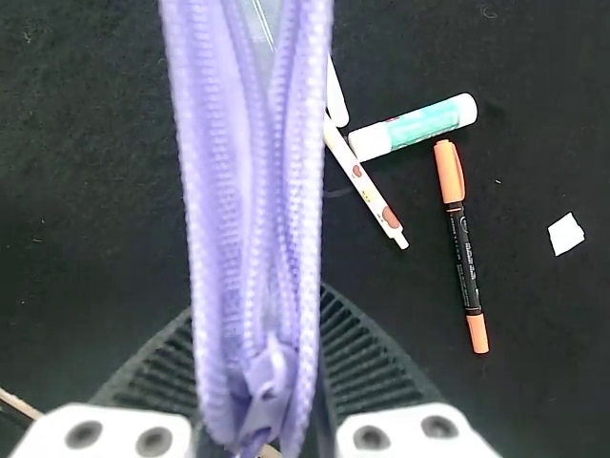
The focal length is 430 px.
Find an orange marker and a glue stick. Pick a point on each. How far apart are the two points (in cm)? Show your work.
Orange marker: at (445, 153), depth ≈ 27.4 cm
Glue stick: at (379, 138), depth ≈ 26.5 cm
Gap across the image ≈ 4.4 cm
Depth gap = 27.4 - 26.5 = 0.9 cm
Distance = √(gap across the image² + depth gap²) = √(4.4² + 0.9²) = 4.5 cm
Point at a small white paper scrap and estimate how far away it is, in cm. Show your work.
Pixel: (566, 234)
Opposite edges: (555, 222), (572, 247)
Apparent span = √((572 - 555)² + (247 - 222)²) = 30 px
True span ≈ 2.0 cm
Depth = focal length · true span / apparent span = 430 · 2.0 / 30 = 28.7 cm
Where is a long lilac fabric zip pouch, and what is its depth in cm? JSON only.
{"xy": [230, 157], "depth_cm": 8.8}
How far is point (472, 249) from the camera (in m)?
0.284
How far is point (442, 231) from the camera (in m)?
0.282
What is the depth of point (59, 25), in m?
0.258
